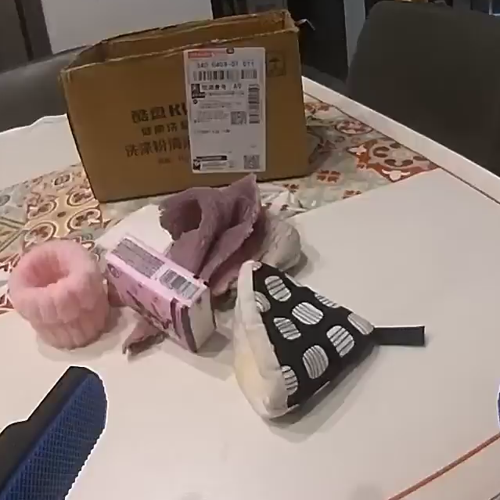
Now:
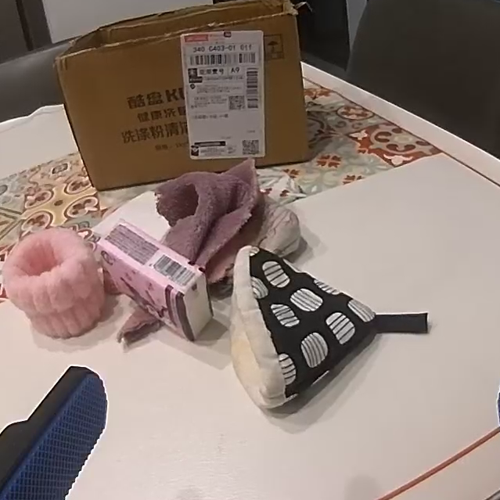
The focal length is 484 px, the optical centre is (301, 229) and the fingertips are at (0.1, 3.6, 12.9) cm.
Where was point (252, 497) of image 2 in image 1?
out of view
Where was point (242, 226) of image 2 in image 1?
[244, 241]
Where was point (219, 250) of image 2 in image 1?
[222, 263]
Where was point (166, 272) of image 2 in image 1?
[171, 286]
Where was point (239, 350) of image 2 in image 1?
[243, 362]
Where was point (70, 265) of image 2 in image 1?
[76, 277]
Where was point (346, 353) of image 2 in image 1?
[346, 365]
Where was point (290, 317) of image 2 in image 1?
[292, 330]
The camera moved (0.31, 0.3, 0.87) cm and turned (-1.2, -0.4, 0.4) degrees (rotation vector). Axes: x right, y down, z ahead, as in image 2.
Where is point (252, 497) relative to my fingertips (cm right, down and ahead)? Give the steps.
In image 1: out of view, so can't triangulate
Depth ≈ 20.4 cm
Right of the camera ≈ -2.3 cm
Down from the camera ≈ 12.8 cm
From the fingertips = (right, down, depth) − fingertips = (-2.3, 12.8, 20.4) − (0.1, 3.6, 12.9) = (-2.4, 9.2, 7.5) cm
Between the fingers? no
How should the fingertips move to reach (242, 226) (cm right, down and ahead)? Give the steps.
In image 1: (244, 241)
Lens distortion: small
Corrected for the turn = (244, 241) rotated by (1.2, 0.4, -0.4) degrees = (247, 231)
Disparity in x = 247 − 242 = 5 px, too small to triangulate
Depth ≈ 34.2 cm
Right of the camera = (x − centre x) × depth ÷ focal length = (242 − 301) × 34.2 ÷ 484 = -4.2 cm
Down from the camera = (y − centre y) × depth ÷ focal length = (226 − 229) × 34.2 ÷ 484 = -0.2 cm
From the fingertips = (right, down, depth) − fingertips = (-4.2, -0.2, 34.2) − (0.1, 3.6, 12.9) = (-4.3, -3.8, 21.3) cm
Between the fingers? no
